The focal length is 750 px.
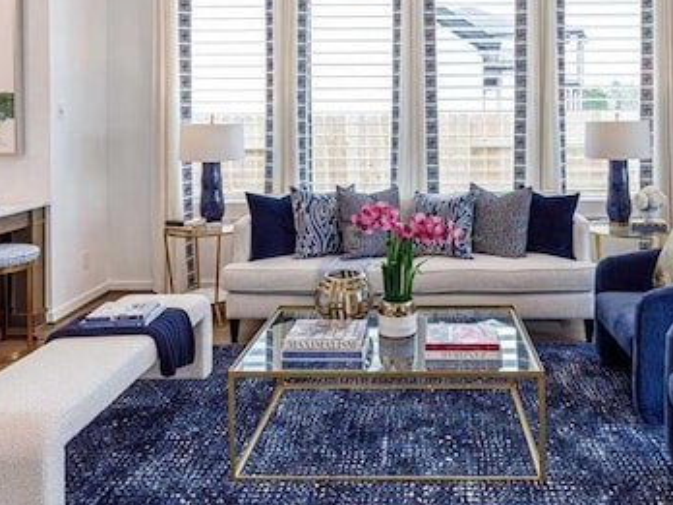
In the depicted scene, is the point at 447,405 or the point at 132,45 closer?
the point at 447,405

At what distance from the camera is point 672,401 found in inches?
106

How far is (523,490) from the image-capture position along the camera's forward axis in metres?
2.67

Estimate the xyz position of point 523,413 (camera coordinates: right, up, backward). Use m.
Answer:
(0.80, -0.68, -3.17)

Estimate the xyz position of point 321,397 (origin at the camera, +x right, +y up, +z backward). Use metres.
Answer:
(-0.06, -0.70, -3.69)

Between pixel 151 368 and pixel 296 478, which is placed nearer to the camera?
pixel 296 478

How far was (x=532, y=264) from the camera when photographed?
15.0ft

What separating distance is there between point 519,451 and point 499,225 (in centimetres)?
210

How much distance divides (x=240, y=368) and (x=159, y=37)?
12.1 ft

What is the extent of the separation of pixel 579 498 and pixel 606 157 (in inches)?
111

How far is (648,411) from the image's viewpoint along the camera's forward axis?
3191 mm

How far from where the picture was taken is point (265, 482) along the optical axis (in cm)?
284

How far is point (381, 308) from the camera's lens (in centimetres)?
327

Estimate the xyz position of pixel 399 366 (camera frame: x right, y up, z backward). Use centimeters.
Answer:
(24, -43, -285)

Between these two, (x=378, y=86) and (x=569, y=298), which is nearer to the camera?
(x=569, y=298)

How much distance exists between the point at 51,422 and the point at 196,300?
1.54 meters

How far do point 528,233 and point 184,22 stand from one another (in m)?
3.09

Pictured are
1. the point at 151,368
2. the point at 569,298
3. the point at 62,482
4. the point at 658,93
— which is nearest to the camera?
the point at 62,482

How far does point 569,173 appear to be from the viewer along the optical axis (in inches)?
221

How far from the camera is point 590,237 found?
478 centimetres

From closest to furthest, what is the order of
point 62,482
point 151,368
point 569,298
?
point 62,482, point 151,368, point 569,298

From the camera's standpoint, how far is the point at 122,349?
3.11 meters

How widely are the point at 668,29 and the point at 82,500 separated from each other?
4.92 m
